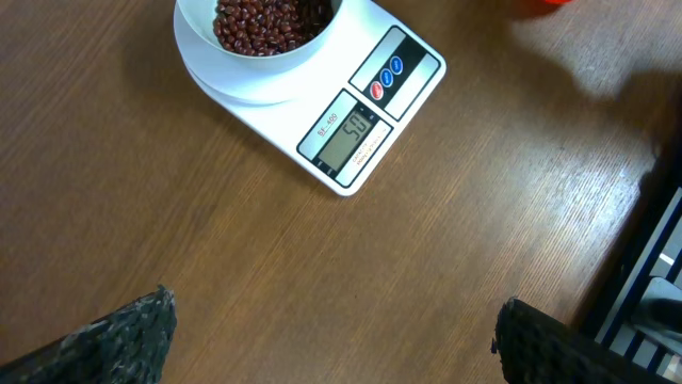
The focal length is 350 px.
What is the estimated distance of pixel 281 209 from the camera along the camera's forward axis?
0.304 m

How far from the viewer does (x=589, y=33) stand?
32.8 cm

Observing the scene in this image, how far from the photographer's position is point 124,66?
0.317m

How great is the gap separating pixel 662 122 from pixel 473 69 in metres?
0.183

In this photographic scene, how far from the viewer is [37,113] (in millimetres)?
311

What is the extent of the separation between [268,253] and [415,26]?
25.0cm

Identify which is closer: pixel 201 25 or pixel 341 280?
pixel 201 25

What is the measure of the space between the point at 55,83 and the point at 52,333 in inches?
8.70

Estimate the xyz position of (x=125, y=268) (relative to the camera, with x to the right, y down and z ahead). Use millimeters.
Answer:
(-187, 65, 296)

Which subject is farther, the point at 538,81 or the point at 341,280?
the point at 538,81

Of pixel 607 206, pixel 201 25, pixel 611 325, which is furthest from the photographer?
pixel 607 206

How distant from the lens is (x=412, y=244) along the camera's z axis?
30.2cm

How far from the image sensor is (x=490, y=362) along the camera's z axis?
0.292 meters

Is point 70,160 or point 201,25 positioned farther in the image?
point 70,160

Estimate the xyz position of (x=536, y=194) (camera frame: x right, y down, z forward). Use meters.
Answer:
(0.175, 0.001, 0.309)

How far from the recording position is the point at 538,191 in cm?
31.0

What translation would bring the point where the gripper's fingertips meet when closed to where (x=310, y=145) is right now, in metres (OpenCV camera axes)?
(-0.026, -0.073, 0.194)

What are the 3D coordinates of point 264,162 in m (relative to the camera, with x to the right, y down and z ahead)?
(-0.069, -0.027, 0.308)

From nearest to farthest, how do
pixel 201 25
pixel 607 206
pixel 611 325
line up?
pixel 201 25 → pixel 611 325 → pixel 607 206

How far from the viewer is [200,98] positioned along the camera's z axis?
314 millimetres

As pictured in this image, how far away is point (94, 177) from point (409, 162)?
28.1 centimetres

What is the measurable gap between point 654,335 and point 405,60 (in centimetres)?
30.8

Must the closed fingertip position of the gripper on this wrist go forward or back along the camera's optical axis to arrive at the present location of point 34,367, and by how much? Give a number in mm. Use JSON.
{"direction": "back", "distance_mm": 38}

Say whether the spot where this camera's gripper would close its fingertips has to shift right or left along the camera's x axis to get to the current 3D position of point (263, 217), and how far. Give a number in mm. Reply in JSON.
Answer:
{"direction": "left", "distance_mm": 68}

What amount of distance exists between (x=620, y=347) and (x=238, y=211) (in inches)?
13.47

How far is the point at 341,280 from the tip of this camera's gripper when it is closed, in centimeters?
20.6

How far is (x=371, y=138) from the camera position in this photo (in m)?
0.296
